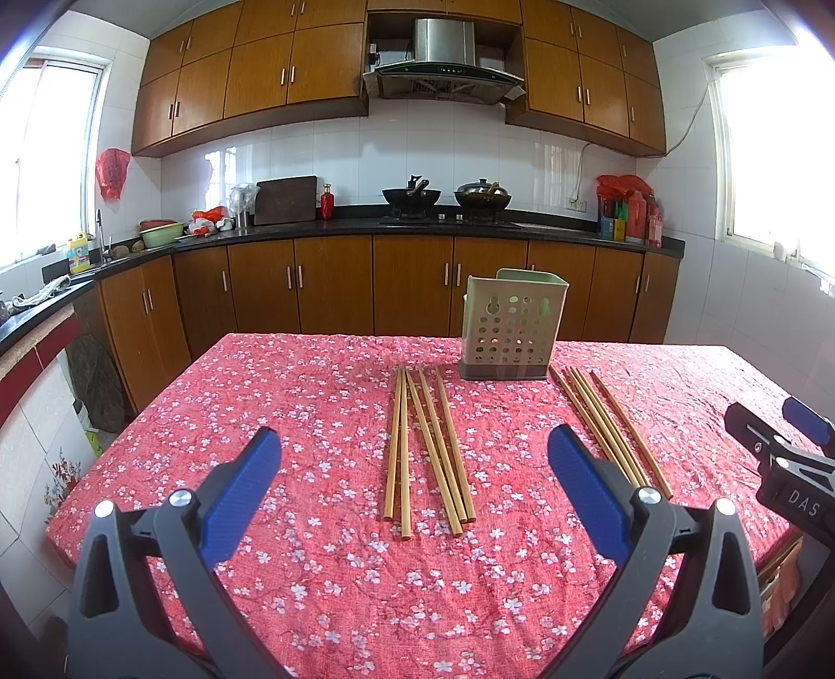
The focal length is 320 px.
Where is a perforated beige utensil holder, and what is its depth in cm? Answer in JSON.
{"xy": [514, 309], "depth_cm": 40.0}
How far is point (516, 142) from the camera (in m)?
1.767
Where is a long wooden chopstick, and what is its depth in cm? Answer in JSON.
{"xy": [427, 397], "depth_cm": 39.2}
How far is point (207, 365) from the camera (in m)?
0.442
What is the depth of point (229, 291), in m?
1.478
